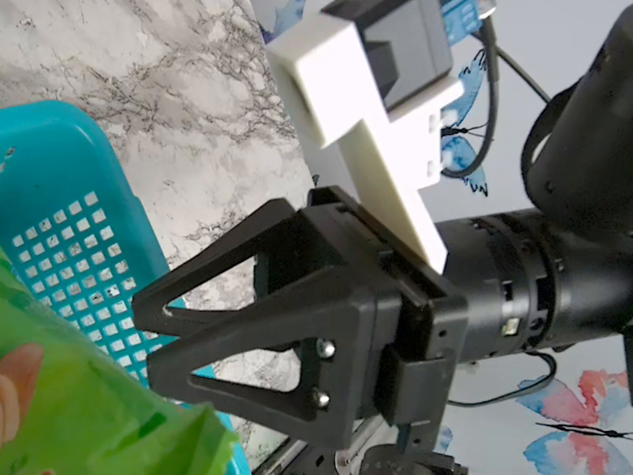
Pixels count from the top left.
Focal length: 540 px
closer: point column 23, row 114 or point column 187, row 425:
point column 187, row 425
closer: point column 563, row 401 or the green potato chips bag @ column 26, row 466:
the green potato chips bag @ column 26, row 466
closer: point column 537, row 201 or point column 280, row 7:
point column 537, row 201
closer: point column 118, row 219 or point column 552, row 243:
point column 552, row 243
